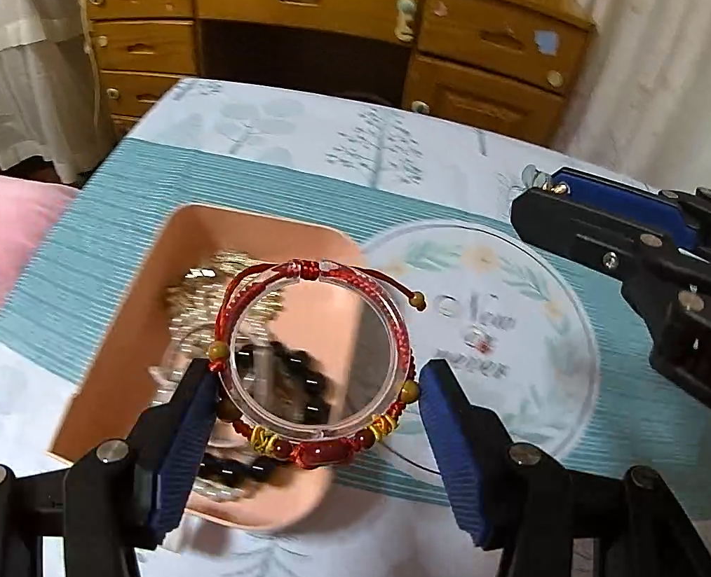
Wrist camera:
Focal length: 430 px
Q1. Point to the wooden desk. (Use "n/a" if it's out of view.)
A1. (x=330, y=17)

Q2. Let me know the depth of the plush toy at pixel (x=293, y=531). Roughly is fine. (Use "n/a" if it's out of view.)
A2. n/a

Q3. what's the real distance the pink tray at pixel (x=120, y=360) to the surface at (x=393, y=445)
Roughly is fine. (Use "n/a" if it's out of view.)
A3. about 16 centimetres

